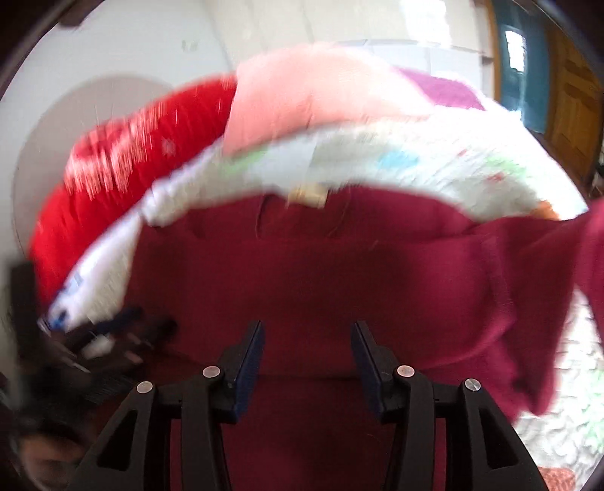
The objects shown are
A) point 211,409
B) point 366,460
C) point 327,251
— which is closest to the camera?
point 211,409

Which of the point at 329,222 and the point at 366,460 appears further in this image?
the point at 329,222

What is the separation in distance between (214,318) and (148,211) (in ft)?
1.118

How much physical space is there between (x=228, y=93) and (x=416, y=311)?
0.652 m

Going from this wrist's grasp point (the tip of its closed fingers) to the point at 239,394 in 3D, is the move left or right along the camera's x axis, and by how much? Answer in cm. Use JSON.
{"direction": "left", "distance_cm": 2.4}

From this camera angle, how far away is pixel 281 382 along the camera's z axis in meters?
0.133

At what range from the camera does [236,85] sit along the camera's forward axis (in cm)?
47.0

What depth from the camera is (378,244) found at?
7.29 inches

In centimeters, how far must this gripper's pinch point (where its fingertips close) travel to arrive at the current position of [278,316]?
4.2

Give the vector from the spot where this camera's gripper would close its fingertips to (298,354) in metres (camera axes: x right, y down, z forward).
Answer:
(-0.005, 0.020, 0.015)

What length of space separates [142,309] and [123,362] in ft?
0.329

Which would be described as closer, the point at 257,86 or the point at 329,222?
the point at 329,222

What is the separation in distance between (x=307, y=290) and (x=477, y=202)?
197 millimetres

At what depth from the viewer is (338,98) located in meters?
0.330

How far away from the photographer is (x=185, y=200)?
344 mm

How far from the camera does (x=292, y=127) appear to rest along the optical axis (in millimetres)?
370

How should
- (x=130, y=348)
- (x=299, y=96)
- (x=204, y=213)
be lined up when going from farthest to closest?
(x=299, y=96), (x=204, y=213), (x=130, y=348)

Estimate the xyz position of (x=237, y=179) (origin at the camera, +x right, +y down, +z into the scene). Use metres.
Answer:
(-0.102, -0.135, 0.332)

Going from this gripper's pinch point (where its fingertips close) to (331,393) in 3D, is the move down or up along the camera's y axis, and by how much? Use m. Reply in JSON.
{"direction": "down", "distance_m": 0.037}

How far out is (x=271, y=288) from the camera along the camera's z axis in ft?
0.601

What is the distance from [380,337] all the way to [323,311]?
0.145 ft

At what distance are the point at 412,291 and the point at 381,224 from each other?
0.238 ft

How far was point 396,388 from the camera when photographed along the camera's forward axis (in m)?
0.071

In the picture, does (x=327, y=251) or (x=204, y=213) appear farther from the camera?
(x=204, y=213)

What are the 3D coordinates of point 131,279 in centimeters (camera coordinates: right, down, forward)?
(-20.2, 1.4, 21.8)

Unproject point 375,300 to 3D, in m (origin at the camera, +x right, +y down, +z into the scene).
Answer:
(0.050, 0.023, 0.156)

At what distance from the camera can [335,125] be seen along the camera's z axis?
376 mm
